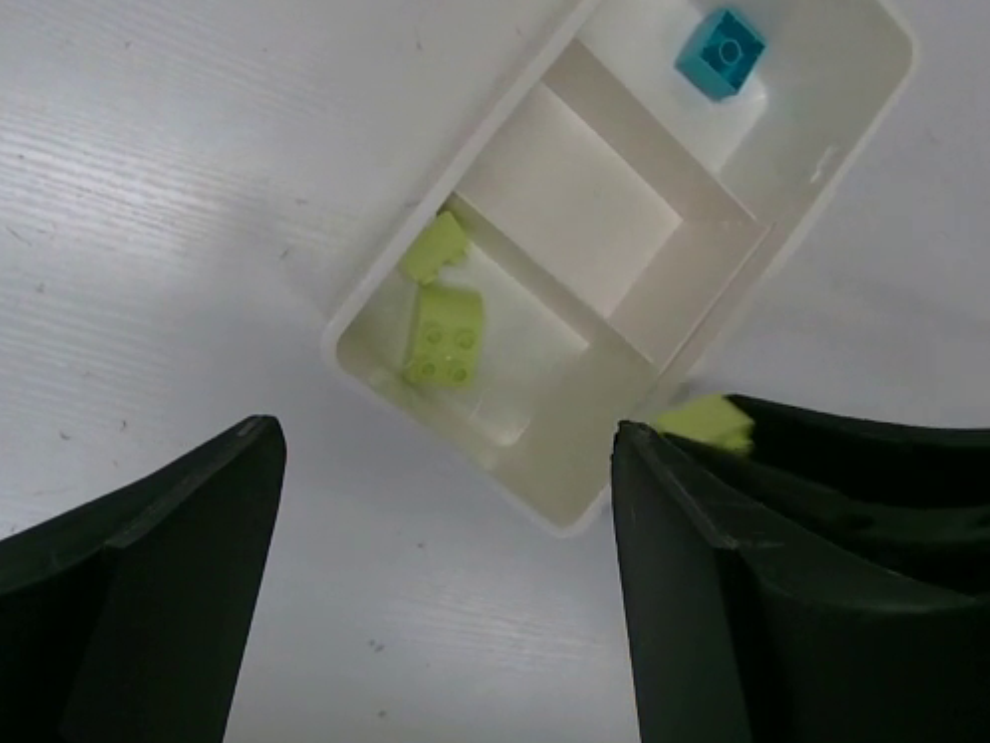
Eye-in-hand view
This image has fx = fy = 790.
> Along the approach direction, how far is the small teal brick located at (720,54) past the fingertips?
[a] 11.8 inches
[b] 6.5 inches
a
> can u tell if the small teal brick located at (720,54) is left or right of gripper
[a] left
[b] right
b
> Do you know how far the fingertips are from the lime green brick located at (447,337)?
[a] 15.2 inches
[b] 9.0 inches
b
